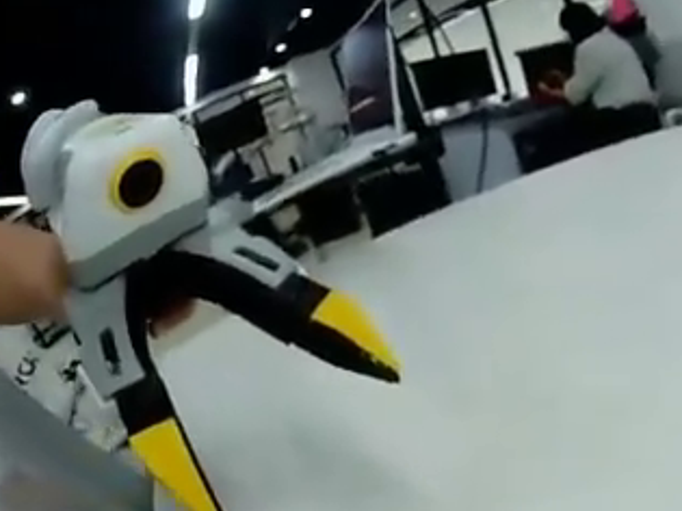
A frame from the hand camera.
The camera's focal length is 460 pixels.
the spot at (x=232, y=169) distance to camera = 3.656 meters
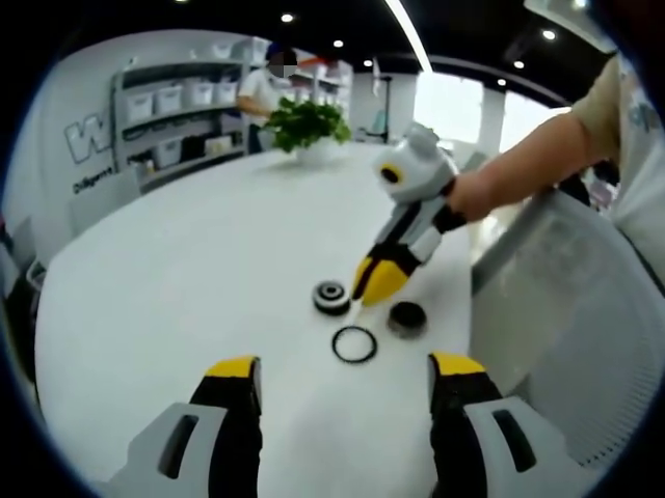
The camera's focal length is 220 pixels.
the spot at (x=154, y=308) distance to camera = 0.221 meters
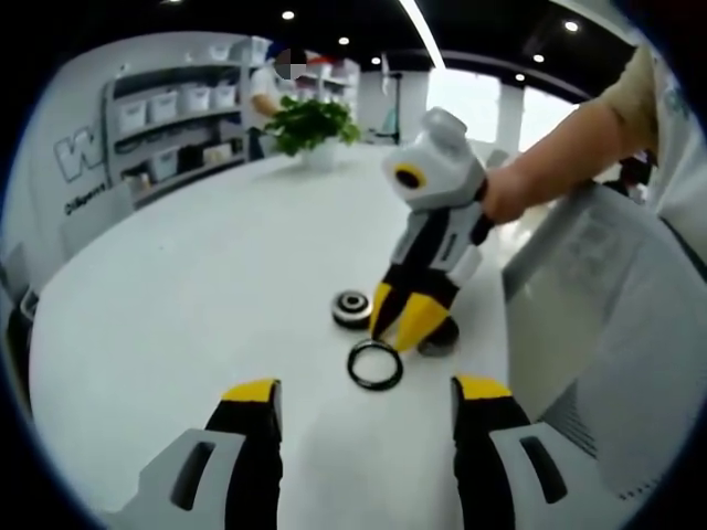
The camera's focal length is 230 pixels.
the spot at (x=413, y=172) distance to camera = 0.173 meters
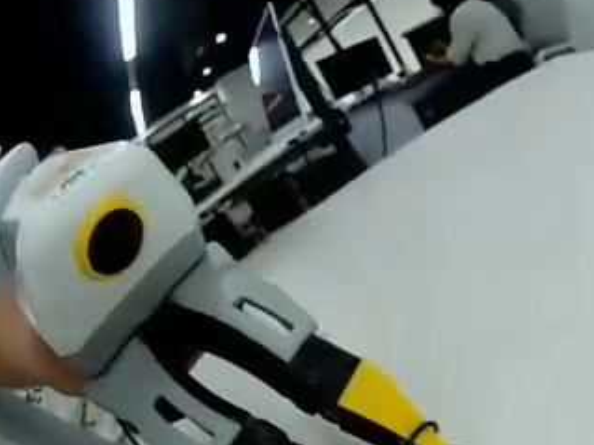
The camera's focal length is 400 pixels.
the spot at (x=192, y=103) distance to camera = 5.134 meters
